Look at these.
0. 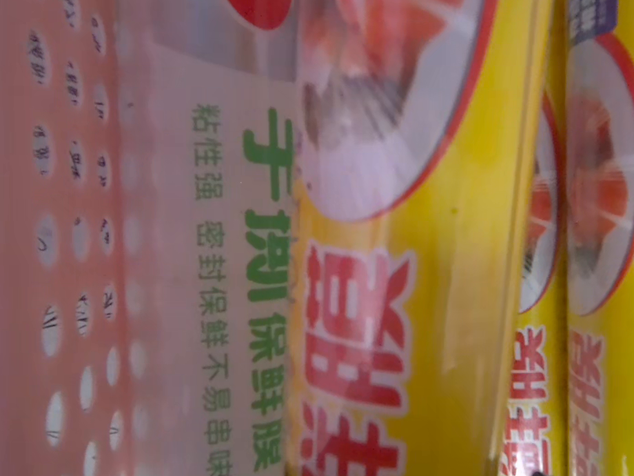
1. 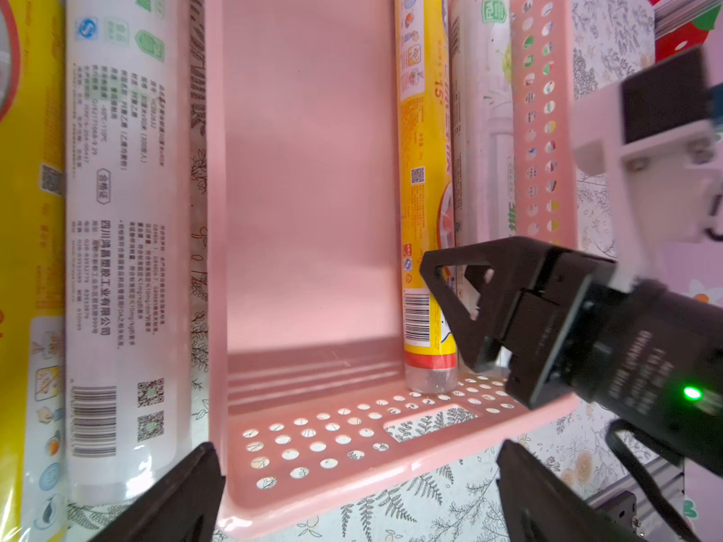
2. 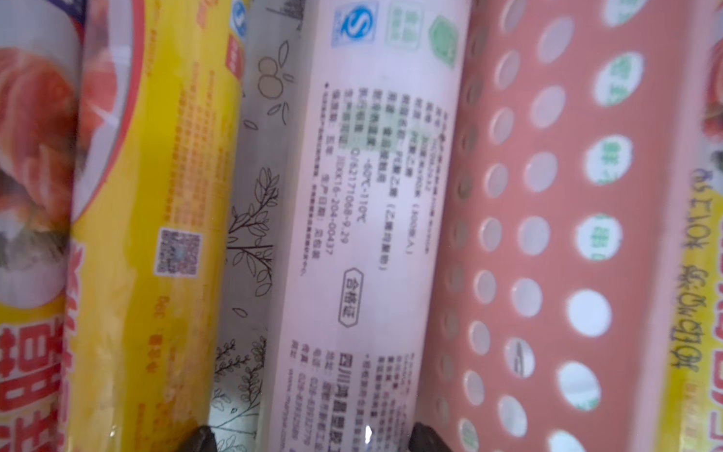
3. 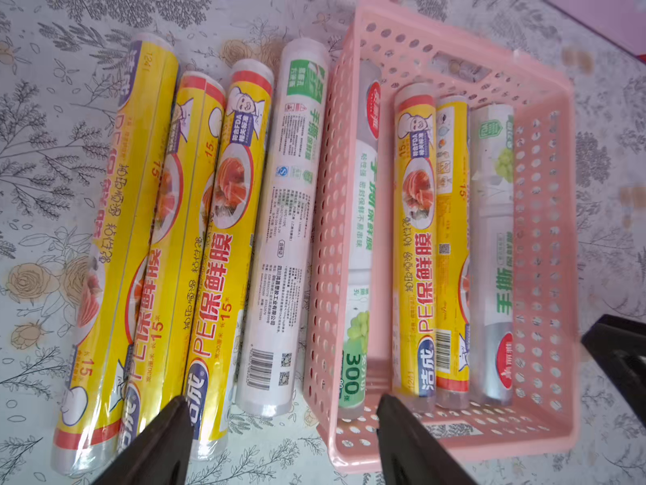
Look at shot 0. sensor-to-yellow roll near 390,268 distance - 2.6 inches
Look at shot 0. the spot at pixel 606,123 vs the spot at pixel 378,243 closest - The spot at pixel 378,243
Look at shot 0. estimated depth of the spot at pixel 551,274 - 5.1 inches
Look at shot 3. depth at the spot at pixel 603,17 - 19.3 inches
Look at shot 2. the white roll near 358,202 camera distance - 3.2 inches
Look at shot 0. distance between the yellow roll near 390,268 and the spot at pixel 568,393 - 4.1 inches
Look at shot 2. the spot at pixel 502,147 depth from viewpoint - 3.7 inches
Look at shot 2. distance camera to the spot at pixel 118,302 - 2.6 inches
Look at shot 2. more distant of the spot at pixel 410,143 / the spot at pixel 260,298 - The spot at pixel 260,298
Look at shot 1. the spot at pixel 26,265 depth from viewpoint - 5.0 inches
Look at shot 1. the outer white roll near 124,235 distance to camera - 5.2 inches
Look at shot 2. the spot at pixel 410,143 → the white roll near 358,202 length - 0.7 inches
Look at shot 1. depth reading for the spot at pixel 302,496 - 5.2 inches
